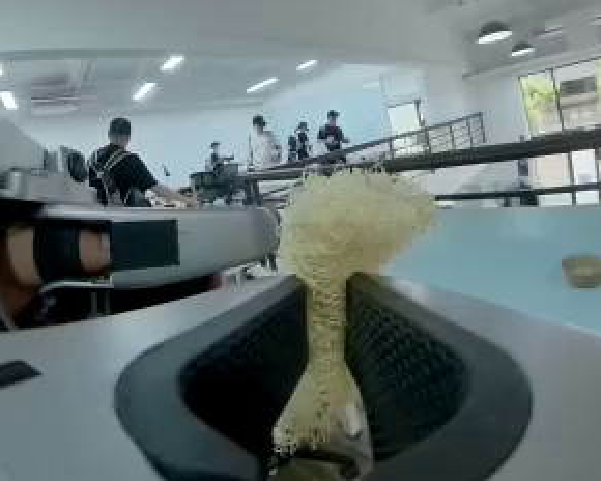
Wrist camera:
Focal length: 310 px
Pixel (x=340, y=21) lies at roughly 346.6 centimetres from the camera.
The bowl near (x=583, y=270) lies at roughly 64.2 centimetres from the camera.
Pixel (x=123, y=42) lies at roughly 201.6 centimetres from the camera.
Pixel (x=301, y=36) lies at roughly 315.0 centimetres from the camera.
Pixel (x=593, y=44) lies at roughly 408.0 centimetres from the camera.
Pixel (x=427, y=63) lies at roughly 502.3 centimetres from the camera.
